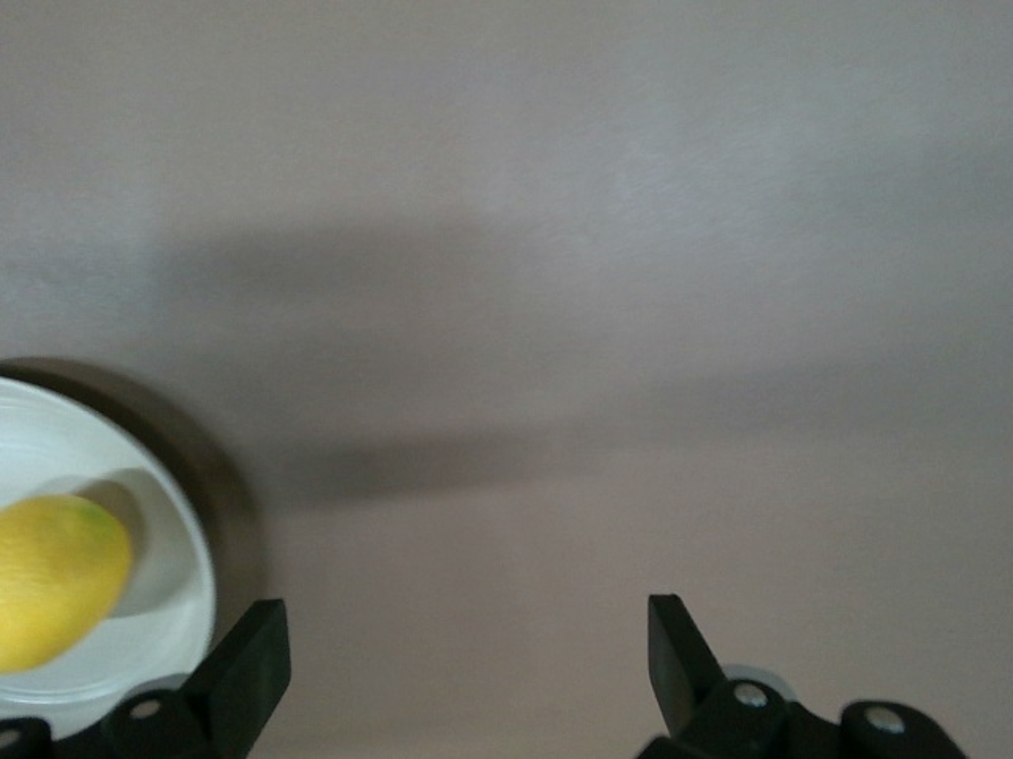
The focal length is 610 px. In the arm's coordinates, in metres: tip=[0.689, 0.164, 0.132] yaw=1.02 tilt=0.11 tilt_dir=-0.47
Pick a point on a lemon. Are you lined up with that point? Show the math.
Lemon: pixel (56, 577)
Where the gripper would land: (482, 439)
Error right in the image: about -0.178 m
Error up in the image: about -0.040 m
Image right, in the arm's axes = (cos(yaw), sin(yaw)) = (cos(1.02), sin(1.02)) = (0.523, 0.852)
Image up, in the arm's axes = (-sin(yaw), cos(yaw)) = (-0.852, 0.523)
Move = error right * image right + error up * image up = -0.178 * (0.523, 0.852) + (-0.040) * (-0.852, 0.523) = (-0.059, -0.173) m
New position = tip + move = (0.689, 0.164) + (-0.059, -0.173) = (0.630, -0.009) m
Length of the move = sqrt((-0.059)^2 + (-0.173)^2) = 0.183 m
Lined up (within 0.02 m)? 0.183 >= 0.02, so no
